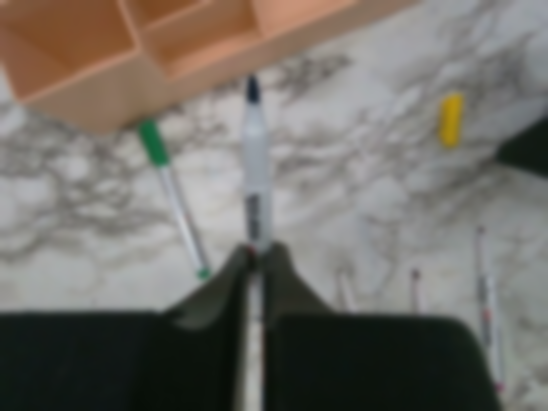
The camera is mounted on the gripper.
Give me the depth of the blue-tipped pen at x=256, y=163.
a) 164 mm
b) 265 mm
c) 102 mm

c

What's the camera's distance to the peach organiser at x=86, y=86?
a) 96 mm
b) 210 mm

b

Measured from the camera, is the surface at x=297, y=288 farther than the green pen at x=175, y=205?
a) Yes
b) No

b

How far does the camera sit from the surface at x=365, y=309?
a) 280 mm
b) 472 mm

a

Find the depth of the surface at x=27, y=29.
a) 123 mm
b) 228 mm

b

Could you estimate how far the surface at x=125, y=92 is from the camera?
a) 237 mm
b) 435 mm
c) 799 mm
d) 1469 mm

a

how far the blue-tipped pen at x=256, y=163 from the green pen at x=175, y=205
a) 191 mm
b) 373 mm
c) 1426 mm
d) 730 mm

a

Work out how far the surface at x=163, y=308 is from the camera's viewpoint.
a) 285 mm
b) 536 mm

a

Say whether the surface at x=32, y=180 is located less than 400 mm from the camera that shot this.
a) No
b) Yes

b

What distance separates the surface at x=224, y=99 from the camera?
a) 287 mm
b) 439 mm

a

